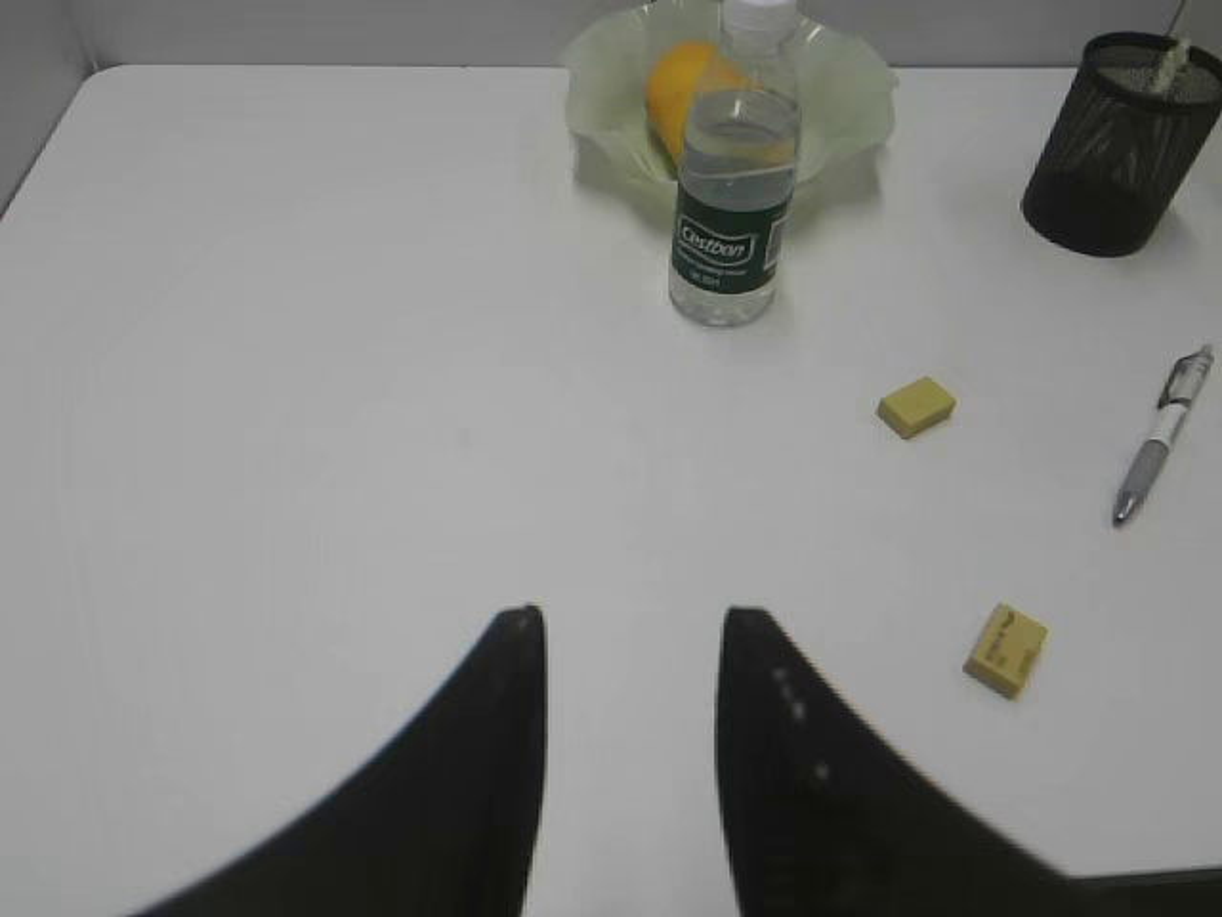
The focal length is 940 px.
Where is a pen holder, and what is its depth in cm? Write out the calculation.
Location: (1116, 146)
Edges: (1058, 116), (1188, 170)
Apparent size = sqrt((1188 - 1058)**2 + (170 - 116)**2) = 141 px
Physical size ~ 7.5 cm
Depth = focal length * physical size / apparent size = 940 * 7.5 / 141 = 50.0 cm
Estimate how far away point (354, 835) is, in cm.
7.1
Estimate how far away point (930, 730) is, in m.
0.363
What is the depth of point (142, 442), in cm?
44.3
